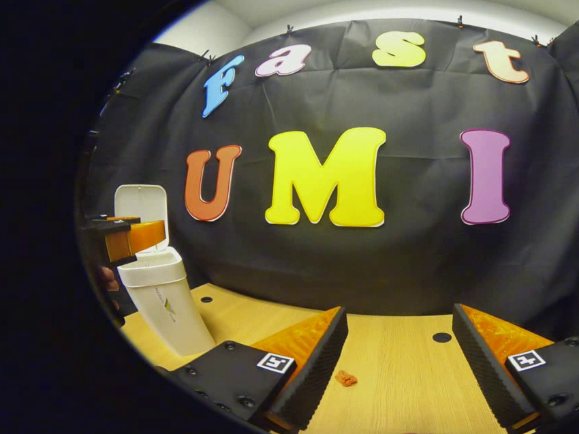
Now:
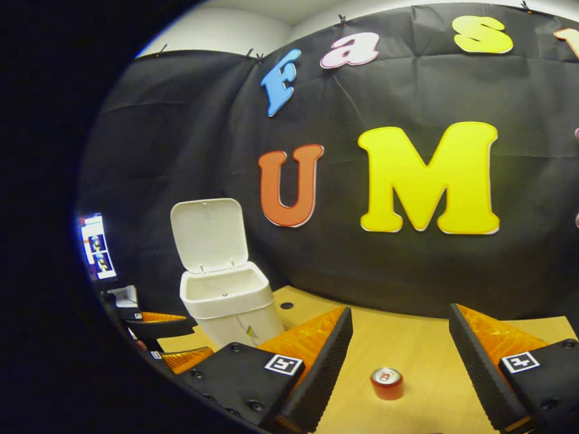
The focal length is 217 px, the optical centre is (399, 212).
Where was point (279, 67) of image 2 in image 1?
[222, 71]
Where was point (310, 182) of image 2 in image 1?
[227, 180]
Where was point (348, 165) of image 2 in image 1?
[259, 164]
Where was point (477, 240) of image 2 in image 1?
[365, 232]
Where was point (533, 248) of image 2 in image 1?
[418, 240]
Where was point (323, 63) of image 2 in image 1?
[258, 71]
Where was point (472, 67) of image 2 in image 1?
[380, 80]
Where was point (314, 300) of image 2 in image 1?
[230, 295]
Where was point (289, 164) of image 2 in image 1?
[211, 162]
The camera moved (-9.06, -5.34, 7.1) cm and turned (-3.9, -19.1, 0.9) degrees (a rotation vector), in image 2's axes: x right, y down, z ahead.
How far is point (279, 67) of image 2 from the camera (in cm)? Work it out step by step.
In image 1: (222, 71)
Lens distortion: too large to triangulate
Depth by eye ≈ 63.6 cm
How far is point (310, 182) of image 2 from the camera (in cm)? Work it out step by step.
In image 1: (227, 180)
Lens distortion: too large to triangulate
Depth by eye ≈ 61.3 cm
